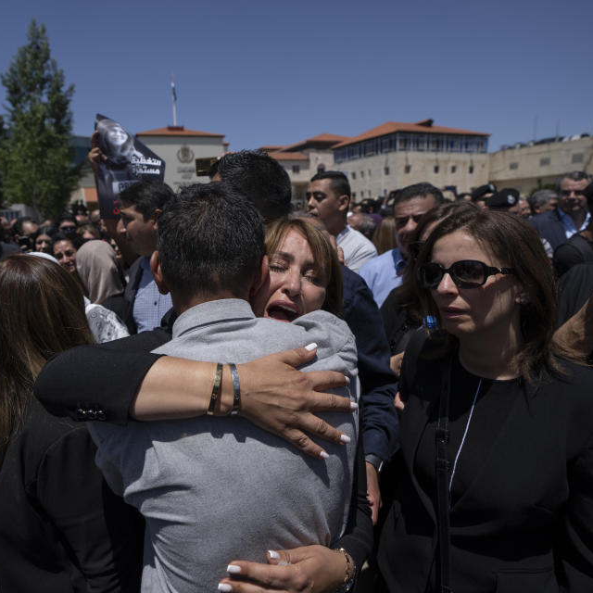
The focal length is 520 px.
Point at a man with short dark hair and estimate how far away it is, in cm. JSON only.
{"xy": [145, 246], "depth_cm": 218.5}
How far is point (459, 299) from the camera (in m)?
1.509
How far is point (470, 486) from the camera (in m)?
1.477
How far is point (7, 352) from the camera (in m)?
1.505
